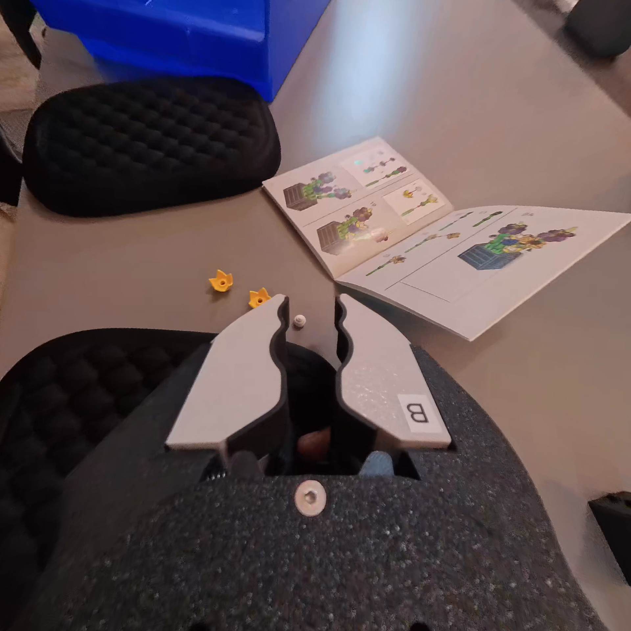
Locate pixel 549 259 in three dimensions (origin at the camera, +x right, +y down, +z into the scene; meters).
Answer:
(0.108, -0.026, 0.123)

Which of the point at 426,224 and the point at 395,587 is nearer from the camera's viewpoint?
the point at 395,587

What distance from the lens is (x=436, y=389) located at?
7.7cm

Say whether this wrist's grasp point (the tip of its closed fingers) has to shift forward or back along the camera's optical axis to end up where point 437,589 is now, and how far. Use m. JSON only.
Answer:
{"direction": "back", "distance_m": 0.105}

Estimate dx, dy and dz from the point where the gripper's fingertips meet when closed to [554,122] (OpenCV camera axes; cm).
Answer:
(24.0, -18.4, 11.9)

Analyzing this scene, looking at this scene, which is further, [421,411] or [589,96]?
[589,96]

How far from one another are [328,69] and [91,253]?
28.4cm

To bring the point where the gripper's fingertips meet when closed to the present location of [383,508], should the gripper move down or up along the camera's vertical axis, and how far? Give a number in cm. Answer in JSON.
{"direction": "down", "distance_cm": 4.4}

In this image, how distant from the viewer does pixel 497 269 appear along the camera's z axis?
0.128 meters

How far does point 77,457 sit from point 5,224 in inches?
7.17

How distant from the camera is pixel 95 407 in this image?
0.128 meters

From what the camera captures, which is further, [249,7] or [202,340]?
[249,7]

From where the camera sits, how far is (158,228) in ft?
0.624

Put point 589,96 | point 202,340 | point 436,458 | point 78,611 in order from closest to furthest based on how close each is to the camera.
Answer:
point 78,611
point 436,458
point 202,340
point 589,96

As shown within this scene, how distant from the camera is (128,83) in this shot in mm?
216

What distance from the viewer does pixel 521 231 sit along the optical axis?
0.147 meters

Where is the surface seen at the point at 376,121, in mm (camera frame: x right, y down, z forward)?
(58, -182, 248)

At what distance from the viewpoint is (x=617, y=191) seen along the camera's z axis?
0.233 meters

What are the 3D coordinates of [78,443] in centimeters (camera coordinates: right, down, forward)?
(-11.0, 5.9, 12.2)

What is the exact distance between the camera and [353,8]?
322 mm

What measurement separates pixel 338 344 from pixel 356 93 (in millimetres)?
280

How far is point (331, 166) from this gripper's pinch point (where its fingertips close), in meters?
0.139

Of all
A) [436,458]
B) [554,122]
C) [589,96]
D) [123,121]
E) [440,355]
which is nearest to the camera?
[436,458]

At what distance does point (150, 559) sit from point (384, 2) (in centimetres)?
53.1

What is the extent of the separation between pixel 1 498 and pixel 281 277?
6.56 inches

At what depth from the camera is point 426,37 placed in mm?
308

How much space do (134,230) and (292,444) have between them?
0.181 m
